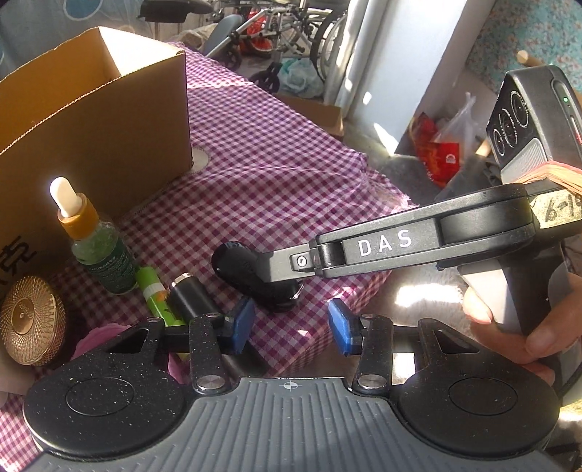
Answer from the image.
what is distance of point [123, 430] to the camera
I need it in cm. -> About 3.7 cm from the camera.
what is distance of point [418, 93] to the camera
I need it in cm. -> About 80.7 cm from the camera.
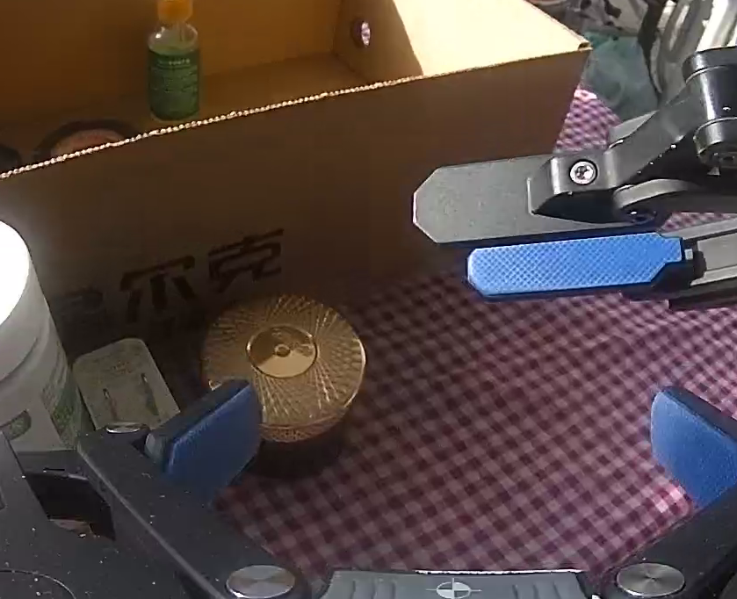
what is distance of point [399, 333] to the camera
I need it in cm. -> About 28.1 cm from the camera.
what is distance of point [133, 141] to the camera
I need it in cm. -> About 17.7 cm from the camera.
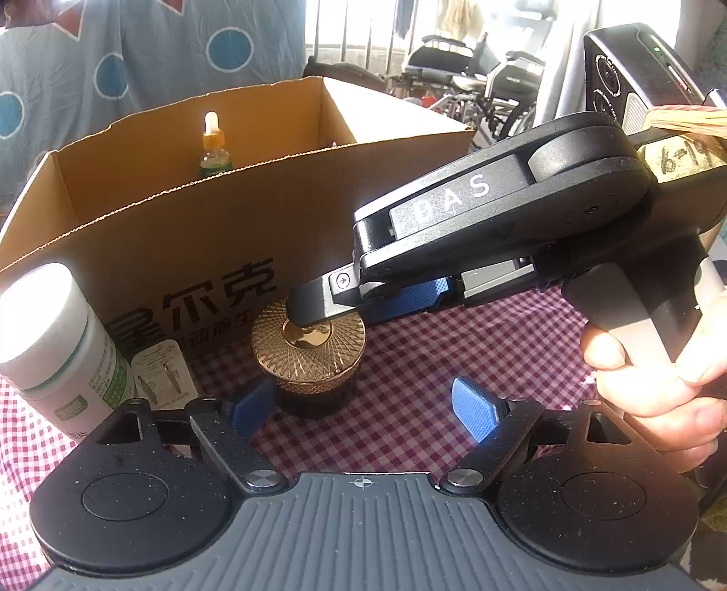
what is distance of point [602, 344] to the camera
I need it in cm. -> About 9.7 cm from the camera.
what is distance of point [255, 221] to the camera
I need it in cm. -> About 15.3 cm from the camera.
